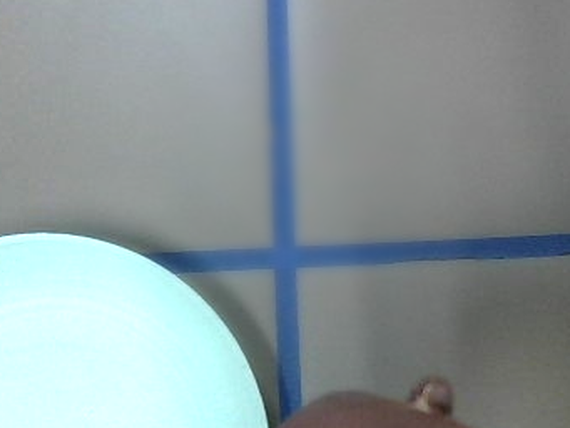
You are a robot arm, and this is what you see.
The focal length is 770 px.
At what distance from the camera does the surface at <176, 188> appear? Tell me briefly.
362 millimetres or so.
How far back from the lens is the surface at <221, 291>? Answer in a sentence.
It's roughly 350 millimetres from the lens.
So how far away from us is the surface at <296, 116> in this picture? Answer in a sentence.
The depth is 365 millimetres.
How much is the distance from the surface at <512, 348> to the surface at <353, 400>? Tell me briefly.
roughly 213 millimetres
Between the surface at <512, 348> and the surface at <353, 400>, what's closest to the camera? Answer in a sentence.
That's the surface at <353, 400>.
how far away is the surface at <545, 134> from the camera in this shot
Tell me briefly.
Somewhere near 354 millimetres.
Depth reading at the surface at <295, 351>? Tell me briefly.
341 millimetres or so.
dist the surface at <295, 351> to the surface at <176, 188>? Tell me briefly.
Roughly 93 millimetres.
